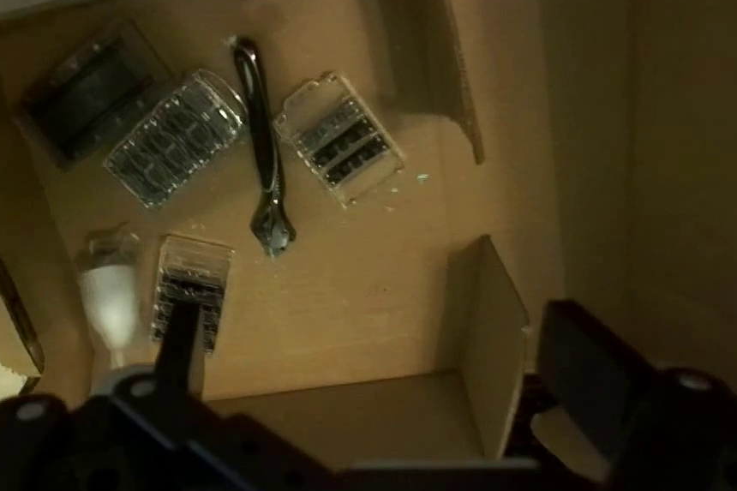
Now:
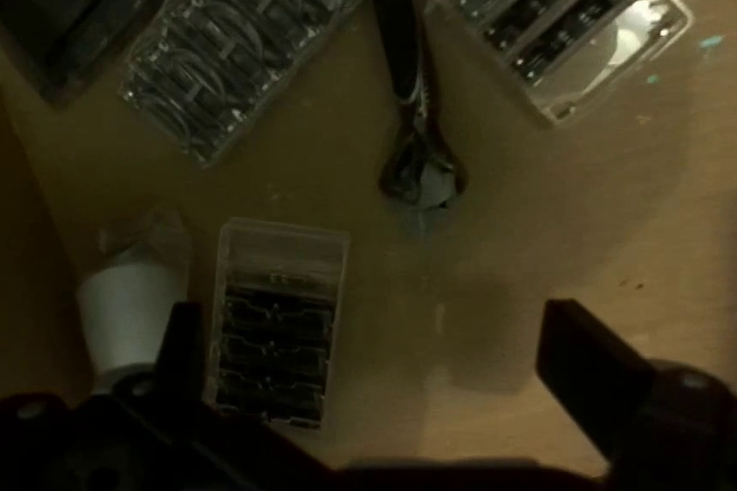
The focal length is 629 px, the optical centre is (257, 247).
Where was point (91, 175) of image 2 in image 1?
[83, 204]
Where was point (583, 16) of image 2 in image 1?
[360, 157]
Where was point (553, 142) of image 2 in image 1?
[344, 215]
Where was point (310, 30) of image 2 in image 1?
[217, 144]
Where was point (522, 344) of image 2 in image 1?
[323, 315]
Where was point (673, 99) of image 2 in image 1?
[403, 201]
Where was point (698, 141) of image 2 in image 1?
[414, 223]
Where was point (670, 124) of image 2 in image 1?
[402, 213]
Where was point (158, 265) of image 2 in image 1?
[125, 265]
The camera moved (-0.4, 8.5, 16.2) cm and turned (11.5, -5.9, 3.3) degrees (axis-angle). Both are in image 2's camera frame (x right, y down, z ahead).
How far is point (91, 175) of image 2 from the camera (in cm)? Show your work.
In image 1: (83, 204)
Lens distortion: small
With the camera's turn undone = (83, 204) rotated by (-11.5, 5.9, -3.3) degrees = (152, 339)
Parallax in y = 339 - 175 = 164 px
Pixels from centre = 339 - 247 = 92 px
Depth = (focal length * move down - pixels from centre * move ahead) / parallax = (629 * 8.5 - 92 * 16.2) / 164 = (5346.5 - 1490.4) / 164 = 3856.1 / 164 = 23.5 cm
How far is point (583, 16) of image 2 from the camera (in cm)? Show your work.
In image 1: (360, 157)
Lens distortion: small
With the camera's turn undone = (360, 157) rotated by (-11.5, 5.9, -3.3) degrees = (425, 276)
Parallax in y = 276 - 16 = 260 px
Pixels from centre = 276 - 247 = 29 px
Depth = (focal length * move down - pixels from centre * move ahead) / parallax = (629 * 8.5 - 29 * 16.2) / 260 = (5346.5 - 469.8) / 260 = 4876.7 / 260 = 18.8 cm
